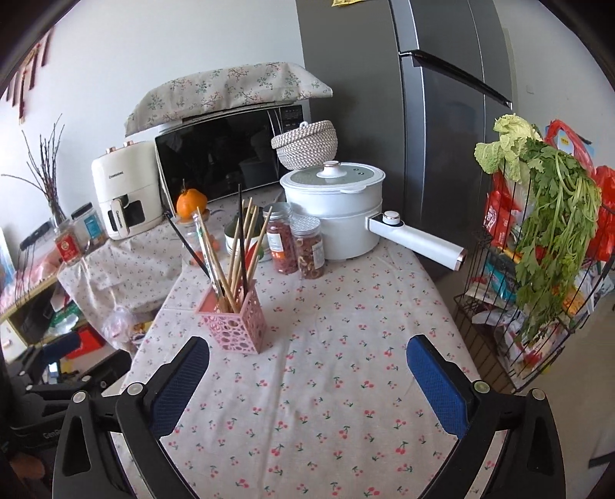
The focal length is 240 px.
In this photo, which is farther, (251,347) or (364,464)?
(251,347)

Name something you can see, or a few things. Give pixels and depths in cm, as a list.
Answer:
- long handle (419, 240): 38.7 cm

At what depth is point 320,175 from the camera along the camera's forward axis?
0.493 m

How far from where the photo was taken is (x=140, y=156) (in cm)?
51.9

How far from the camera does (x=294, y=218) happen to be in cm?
46.6

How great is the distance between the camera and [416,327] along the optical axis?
0.359 metres

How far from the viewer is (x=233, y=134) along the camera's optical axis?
56.4cm

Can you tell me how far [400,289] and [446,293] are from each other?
51.0 cm

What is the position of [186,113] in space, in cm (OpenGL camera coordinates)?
(-31.5, 40.1, -44.5)

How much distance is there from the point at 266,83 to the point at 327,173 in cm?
35.1

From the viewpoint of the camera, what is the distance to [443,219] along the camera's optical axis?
67.6cm

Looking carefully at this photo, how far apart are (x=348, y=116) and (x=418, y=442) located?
34.52 inches

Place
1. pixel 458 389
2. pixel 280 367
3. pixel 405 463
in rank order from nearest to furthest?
pixel 458 389, pixel 405 463, pixel 280 367

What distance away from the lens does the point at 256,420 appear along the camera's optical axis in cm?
26.3

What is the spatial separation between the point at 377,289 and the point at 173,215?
23.63 inches

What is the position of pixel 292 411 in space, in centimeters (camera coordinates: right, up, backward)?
(-2.3, -18.6, -27.2)

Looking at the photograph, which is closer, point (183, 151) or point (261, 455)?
point (261, 455)

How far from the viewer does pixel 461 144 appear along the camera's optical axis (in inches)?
21.87
